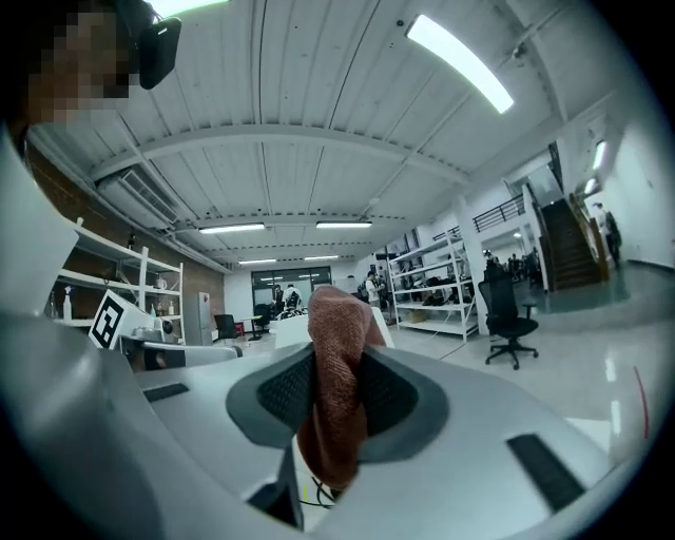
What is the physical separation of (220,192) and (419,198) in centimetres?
393.1

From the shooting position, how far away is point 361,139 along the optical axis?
1587mm

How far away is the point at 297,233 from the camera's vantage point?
4.296 metres

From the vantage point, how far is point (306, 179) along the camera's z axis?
7.694 feet

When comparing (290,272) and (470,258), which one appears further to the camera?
(290,272)

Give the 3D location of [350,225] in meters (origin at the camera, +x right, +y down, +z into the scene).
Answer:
(0.268, -0.833, 3.267)

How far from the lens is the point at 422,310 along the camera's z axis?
3.689 metres

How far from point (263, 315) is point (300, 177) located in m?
4.571

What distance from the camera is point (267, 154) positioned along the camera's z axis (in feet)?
5.695

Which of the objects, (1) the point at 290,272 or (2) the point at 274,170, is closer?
(2) the point at 274,170

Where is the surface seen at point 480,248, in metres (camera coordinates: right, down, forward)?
(2.592, -0.302, 2.327)

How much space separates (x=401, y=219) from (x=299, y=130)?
3502mm

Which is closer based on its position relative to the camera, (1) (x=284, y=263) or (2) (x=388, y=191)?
(2) (x=388, y=191)

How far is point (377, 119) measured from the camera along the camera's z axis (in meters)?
1.404

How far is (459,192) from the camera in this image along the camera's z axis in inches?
100.54

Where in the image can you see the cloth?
[335,400]

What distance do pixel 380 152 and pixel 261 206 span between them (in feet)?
7.677

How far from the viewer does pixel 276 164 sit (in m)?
1.927
